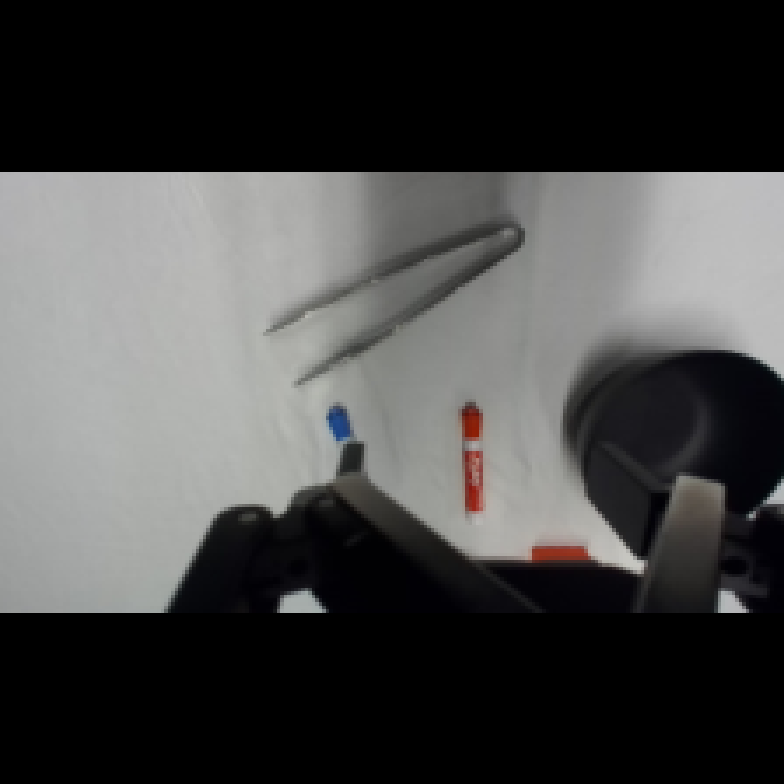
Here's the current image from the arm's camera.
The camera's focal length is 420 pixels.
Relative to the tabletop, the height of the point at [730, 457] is 2 cm.
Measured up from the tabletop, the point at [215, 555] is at 31 cm.
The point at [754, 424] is 3 cm above the tabletop.
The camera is 39 cm above the tabletop.
